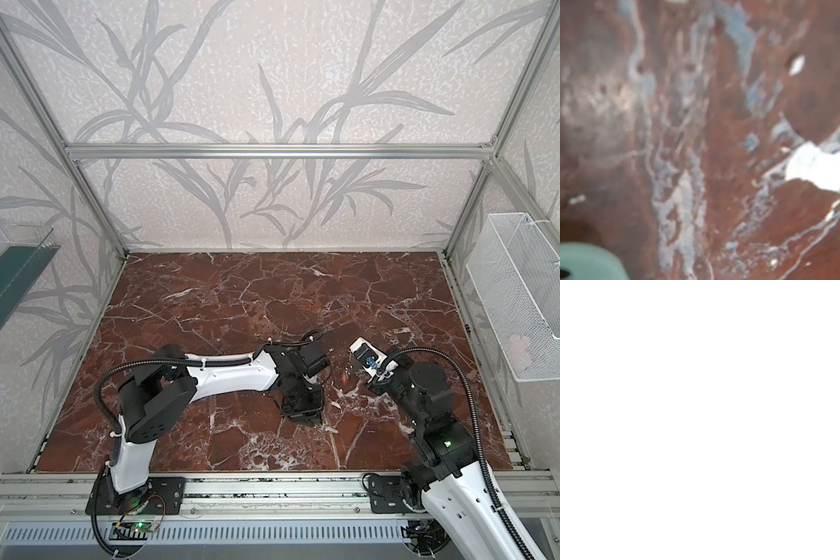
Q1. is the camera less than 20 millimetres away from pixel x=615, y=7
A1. No

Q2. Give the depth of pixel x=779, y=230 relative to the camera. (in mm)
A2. 97 millimetres

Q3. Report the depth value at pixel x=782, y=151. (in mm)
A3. 79 millimetres

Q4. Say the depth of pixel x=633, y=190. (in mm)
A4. 61 millimetres

